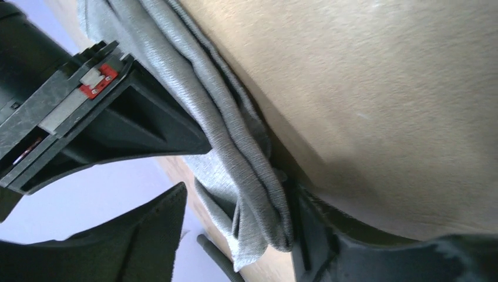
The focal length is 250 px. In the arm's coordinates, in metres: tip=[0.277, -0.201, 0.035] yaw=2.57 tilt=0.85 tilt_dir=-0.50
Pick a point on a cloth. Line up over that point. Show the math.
Cloth: pixel (156, 32)
Going straight down, the gripper lands at: (270, 163)
Error right in the picture ≈ -0.075 m
Error up in the picture ≈ 0.063 m
Picture right, in the arm's axes = (cos(yaw), sin(yaw)) = (cos(2.57), sin(2.57)) = (-0.841, 0.541)
Picture up, in the arm's axes = (-sin(yaw), cos(yaw)) = (-0.541, -0.841)
Move = error right * picture right + error up * picture up = -0.075 * (-0.841, 0.541) + 0.063 * (-0.541, -0.841) = (0.029, -0.094) m
New position = tip + move = (0.277, -0.201) + (0.029, -0.094) = (0.306, -0.295) m
Distance to move = sqrt(0.029^2 + (-0.094)^2) = 0.098 m
Already lined up (within 0.02 m)? 0.098 >= 0.02, so no
